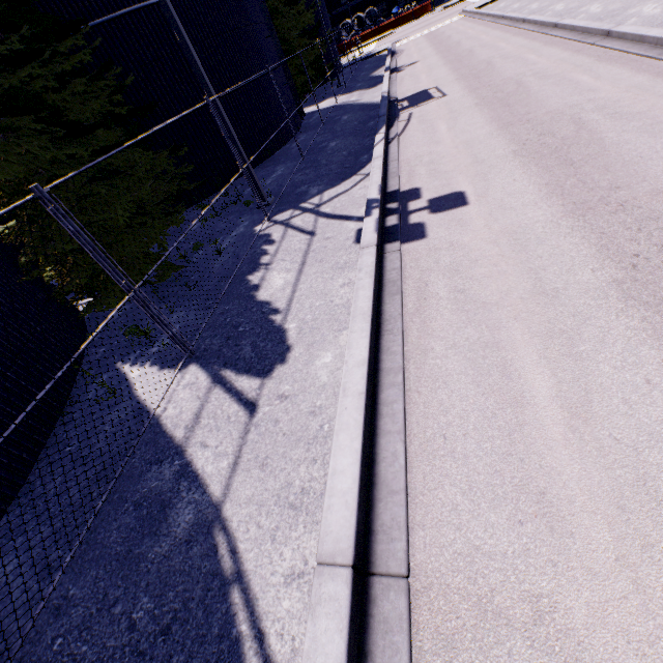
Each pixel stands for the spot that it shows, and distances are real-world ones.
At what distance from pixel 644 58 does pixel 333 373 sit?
11918 millimetres

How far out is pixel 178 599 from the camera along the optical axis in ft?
11.2

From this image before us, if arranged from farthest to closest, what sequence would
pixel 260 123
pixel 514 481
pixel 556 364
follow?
pixel 260 123 → pixel 556 364 → pixel 514 481

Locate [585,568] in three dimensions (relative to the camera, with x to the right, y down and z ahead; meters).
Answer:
(1.84, 1.71, 2.40)

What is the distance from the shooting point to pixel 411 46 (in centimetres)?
2925

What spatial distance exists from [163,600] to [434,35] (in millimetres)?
39519

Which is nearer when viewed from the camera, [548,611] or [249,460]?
[548,611]

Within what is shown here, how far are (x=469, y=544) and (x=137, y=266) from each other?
352 inches

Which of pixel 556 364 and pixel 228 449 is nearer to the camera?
pixel 556 364

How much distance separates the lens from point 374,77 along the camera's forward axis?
24.5 metres

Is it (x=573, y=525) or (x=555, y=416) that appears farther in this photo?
(x=555, y=416)

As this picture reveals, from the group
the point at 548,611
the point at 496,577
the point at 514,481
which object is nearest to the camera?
the point at 548,611

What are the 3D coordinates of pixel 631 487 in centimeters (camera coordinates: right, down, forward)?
(238, 124, 263)

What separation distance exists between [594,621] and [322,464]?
255 centimetres

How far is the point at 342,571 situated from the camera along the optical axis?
105 inches

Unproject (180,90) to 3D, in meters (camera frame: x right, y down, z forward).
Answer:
(-5.78, -9.24, 12.72)

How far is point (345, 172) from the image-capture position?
11094 mm

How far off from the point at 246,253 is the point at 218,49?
10976 millimetres

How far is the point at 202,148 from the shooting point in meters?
13.8

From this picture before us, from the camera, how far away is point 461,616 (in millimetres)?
2443

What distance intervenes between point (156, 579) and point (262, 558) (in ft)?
3.94

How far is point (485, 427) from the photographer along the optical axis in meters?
3.36

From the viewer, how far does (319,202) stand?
32.1 ft
